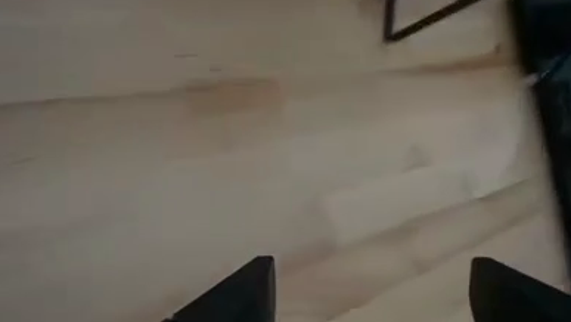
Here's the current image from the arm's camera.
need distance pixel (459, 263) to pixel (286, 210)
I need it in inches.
8.2 inches

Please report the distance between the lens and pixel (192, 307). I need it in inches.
3.1 inches

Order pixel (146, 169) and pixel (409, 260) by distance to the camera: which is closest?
pixel (146, 169)

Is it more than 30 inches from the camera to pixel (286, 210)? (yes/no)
no

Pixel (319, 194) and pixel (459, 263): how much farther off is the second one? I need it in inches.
3.2 inches

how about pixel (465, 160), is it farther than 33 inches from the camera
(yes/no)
no

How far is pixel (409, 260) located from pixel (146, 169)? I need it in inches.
9.5 inches

